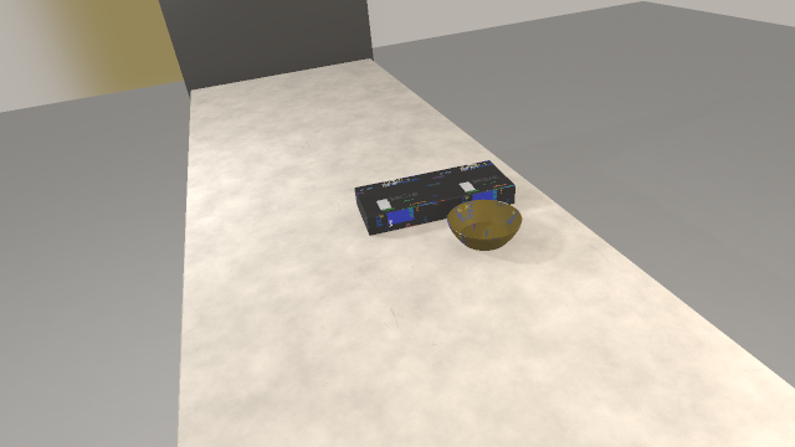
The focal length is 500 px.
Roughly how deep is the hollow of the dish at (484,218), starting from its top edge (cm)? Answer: 3
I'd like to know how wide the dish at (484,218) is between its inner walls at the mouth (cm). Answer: 10
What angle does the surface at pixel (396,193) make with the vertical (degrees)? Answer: 90
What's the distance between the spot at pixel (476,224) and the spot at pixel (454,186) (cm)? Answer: 8
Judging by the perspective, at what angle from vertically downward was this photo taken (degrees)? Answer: 58
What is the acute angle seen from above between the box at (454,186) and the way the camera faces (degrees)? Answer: 78
